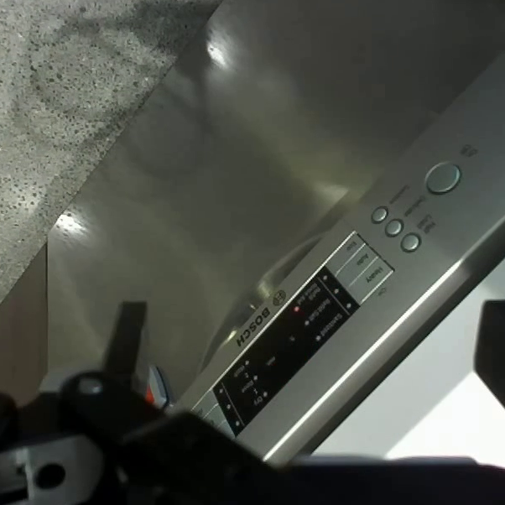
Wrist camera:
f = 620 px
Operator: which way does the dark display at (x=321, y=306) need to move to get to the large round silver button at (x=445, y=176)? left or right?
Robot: Right
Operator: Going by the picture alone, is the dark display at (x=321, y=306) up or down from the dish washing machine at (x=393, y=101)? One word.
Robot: Down
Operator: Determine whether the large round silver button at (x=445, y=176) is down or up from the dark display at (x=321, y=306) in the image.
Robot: Up
